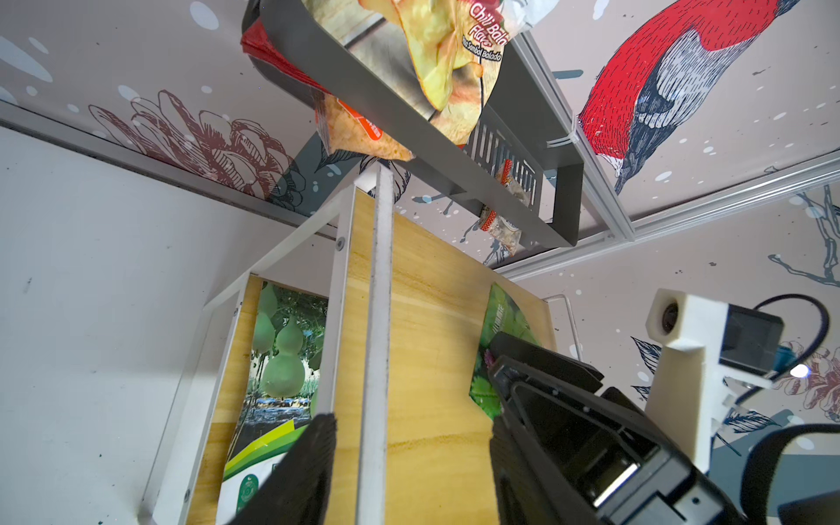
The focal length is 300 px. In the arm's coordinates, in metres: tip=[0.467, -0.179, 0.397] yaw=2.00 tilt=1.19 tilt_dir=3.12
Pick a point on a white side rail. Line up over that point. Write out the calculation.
White side rail: pixel (379, 317)
Going straight down, the gripper lands at: (369, 425)
Offset right in the image ≈ 0.000 m
Offset up in the image ≈ 0.039 m
Image right, in the arm's axes = (cos(yaw), sin(yaw)) = (cos(2.00), sin(2.00)) = (-0.416, 0.909)
Image up, in the arm's axes = (-sin(yaw), cos(yaw)) = (-0.909, -0.416)
Move = offset right × image right + offset up × image up = 0.000 × (-0.416, 0.909) + 0.039 × (-0.909, -0.416) = (-0.035, -0.016) m
New position = tip + move = (0.467, -0.179) + (-0.035, -0.016) = (0.432, -0.195) m
Length of the move = √((-0.035)² + (-0.016)²) = 0.038 m
Lined up already (within 0.02 m)? 0.038 ≥ 0.02, so no
